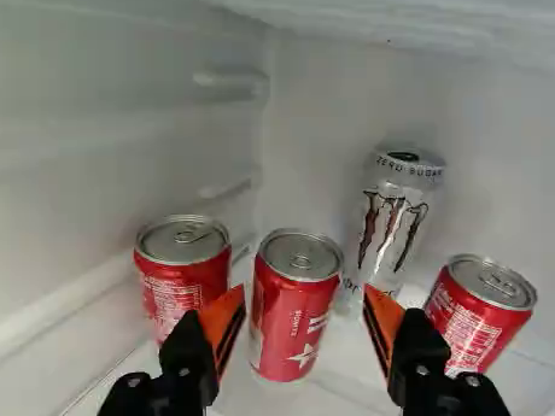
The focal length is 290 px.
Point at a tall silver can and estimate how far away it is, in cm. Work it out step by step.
Pixel: (403, 175)
Edge pixels: (351, 222), (420, 237)
Span in pixels = √((420 − 351)² + (237 − 222)²) = 71 px
True span ≈ 5.3 cm
Distance = focal length × true span / span in pixels = 290 × 5.3 / 71 = 21.6 cm
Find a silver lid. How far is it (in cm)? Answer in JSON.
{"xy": [491, 281], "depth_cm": 18.5}
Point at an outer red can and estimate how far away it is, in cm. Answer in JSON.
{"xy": [183, 251], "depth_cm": 16.8}
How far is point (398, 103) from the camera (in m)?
0.240
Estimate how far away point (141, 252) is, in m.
0.161
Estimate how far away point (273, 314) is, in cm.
17.7
